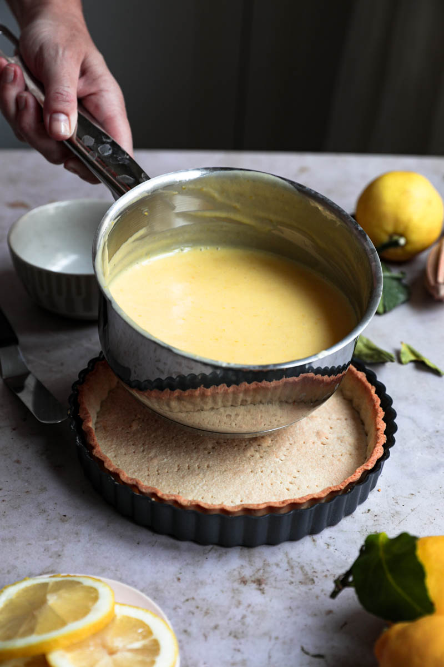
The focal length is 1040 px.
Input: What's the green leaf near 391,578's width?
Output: 0.044 metres
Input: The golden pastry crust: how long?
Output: 0.219 metres
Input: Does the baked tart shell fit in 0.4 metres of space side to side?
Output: Yes
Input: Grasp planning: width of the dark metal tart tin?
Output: 0.197 metres
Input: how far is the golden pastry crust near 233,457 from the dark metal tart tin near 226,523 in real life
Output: 0.067 metres
